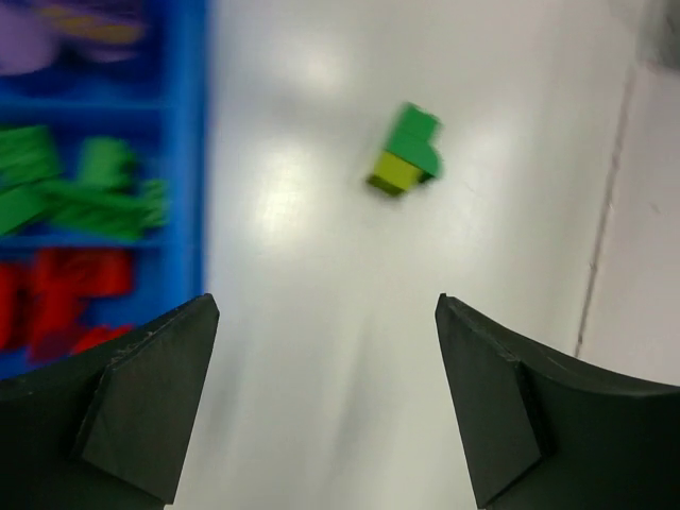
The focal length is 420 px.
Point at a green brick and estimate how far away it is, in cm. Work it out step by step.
Location: (107, 165)
Edges: (104, 189), (111, 138)
Size in the image = sqrt((111 - 104)**2 + (189 - 138)**2) = 51 px
Real size ~ 3.4 cm
Distance = focal length * real size / size in the image = 420 * 3.4 / 51 = 28.0 cm
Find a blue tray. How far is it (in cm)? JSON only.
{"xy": [156, 112], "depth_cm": 26.0}
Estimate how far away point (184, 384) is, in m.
0.121
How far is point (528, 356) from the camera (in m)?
0.089
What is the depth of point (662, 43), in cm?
36.4
